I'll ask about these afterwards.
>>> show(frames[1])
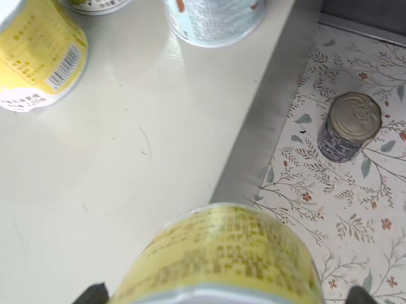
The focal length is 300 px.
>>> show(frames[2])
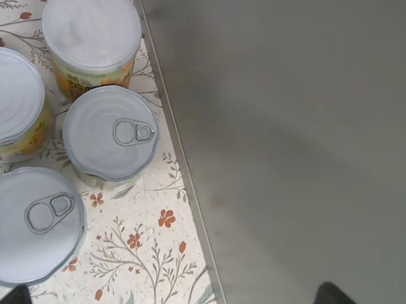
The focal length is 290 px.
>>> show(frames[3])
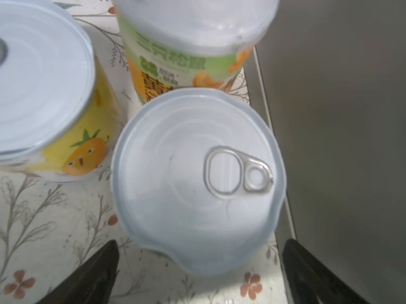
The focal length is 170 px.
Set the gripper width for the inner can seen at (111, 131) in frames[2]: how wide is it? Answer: 7.5 cm
